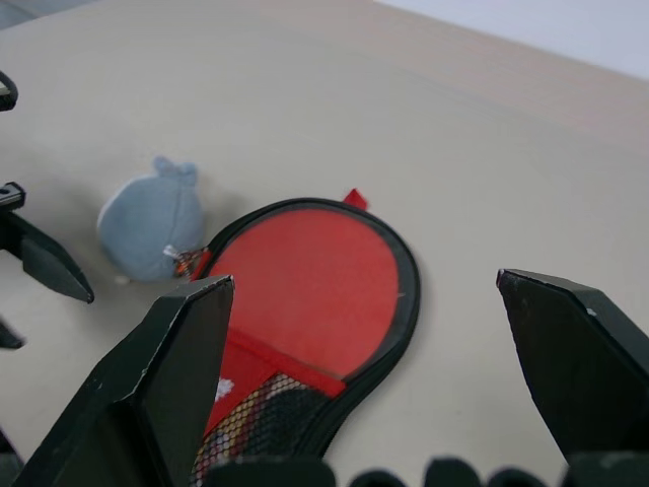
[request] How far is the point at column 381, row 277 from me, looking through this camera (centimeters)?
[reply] 30.1 centimeters
